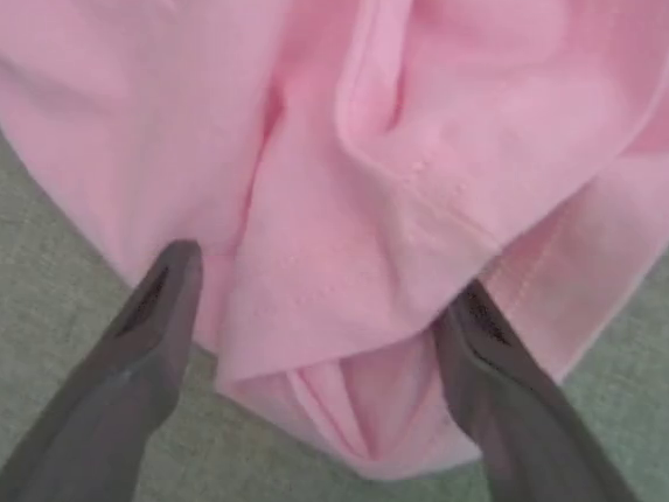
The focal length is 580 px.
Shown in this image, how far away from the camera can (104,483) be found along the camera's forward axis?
0.224 feet

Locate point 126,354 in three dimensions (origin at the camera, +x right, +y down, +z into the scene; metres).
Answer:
(-0.029, 0.014, 0.080)

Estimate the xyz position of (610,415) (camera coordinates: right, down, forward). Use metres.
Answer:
(0.044, 0.026, 0.099)

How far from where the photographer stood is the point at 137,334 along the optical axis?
83 mm

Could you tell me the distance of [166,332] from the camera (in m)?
0.085

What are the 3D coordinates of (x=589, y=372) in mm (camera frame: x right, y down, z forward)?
(42, 20, 100)

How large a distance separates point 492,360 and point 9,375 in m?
0.098

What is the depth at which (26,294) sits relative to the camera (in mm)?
120

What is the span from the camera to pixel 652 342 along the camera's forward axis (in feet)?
0.325

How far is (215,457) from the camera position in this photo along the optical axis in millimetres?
110

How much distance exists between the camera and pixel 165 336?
8.4 centimetres

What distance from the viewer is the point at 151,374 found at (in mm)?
80

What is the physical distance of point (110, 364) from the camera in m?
0.077
